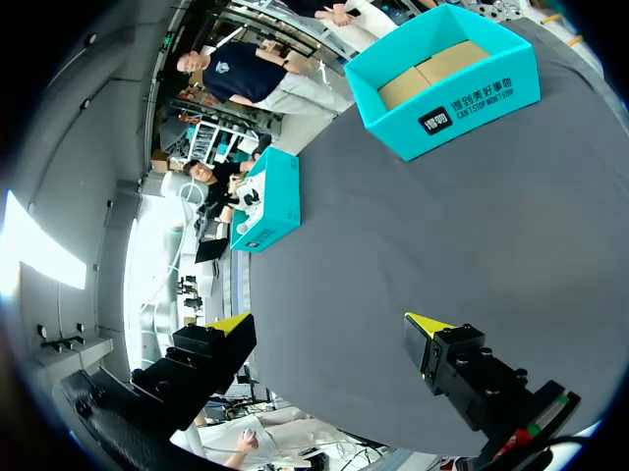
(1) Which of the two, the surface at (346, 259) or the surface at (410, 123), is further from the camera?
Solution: The surface at (346, 259)
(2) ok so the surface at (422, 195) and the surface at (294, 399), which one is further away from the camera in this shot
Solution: The surface at (294, 399)
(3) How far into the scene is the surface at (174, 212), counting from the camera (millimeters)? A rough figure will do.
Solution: About 623 mm
